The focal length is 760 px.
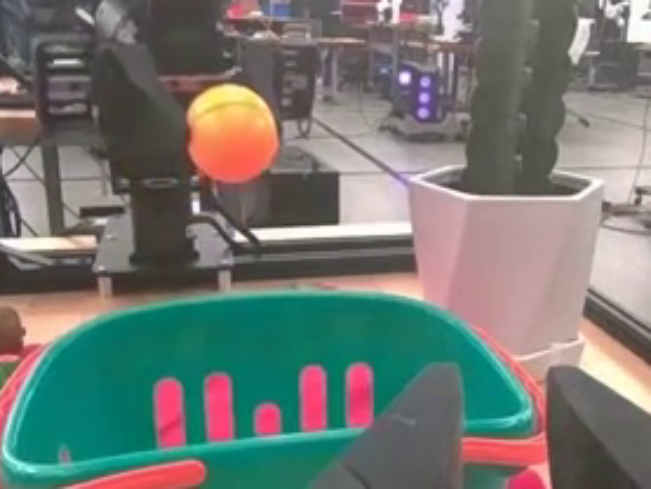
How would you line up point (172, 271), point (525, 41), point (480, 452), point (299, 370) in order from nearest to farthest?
point (480, 452) → point (299, 370) → point (525, 41) → point (172, 271)

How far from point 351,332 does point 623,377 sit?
24.4 centimetres

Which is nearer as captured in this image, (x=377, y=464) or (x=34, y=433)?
(x=377, y=464)

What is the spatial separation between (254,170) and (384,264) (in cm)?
35.4

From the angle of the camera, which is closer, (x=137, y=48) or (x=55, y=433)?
(x=55, y=433)

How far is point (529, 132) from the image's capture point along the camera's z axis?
51.9 cm

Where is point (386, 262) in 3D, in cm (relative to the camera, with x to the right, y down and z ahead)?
(6.7, 1.9, 80.0)

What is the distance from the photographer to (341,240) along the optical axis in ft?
2.768

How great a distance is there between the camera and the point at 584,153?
4.235 metres

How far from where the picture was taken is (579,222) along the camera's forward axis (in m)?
0.515

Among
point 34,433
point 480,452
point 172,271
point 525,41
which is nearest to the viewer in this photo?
point 480,452

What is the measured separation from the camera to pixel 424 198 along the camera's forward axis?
0.551 m

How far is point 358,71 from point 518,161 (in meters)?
4.496

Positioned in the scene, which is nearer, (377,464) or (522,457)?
(377,464)

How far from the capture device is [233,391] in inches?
17.08

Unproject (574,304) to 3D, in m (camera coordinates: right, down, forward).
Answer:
(0.185, 0.044, 0.540)

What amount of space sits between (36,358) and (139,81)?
192 millimetres

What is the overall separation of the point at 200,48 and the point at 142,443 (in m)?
0.265

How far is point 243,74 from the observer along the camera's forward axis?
0.537 meters

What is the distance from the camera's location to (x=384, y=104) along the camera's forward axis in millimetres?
4904

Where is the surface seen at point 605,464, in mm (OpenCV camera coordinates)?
(29, 23, 75)

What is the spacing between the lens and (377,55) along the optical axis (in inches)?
191.01

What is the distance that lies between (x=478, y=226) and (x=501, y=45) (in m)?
0.124
